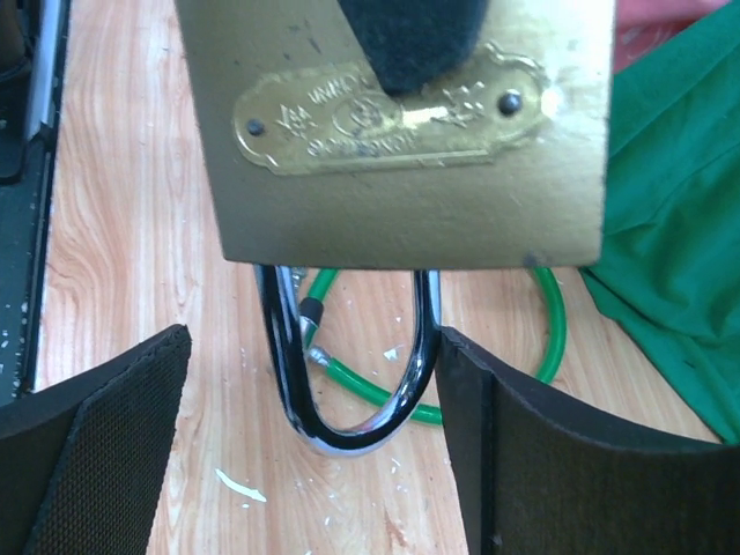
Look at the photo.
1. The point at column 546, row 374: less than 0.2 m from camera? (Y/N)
N.
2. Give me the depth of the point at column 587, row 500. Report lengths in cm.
About 5.9 cm.
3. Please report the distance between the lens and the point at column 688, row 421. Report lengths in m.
About 0.450 m.
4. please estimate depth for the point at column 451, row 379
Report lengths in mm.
About 121 mm.
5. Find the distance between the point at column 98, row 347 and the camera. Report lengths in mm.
About 283 mm.
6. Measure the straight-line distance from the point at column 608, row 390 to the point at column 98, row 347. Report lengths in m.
About 0.391 m.
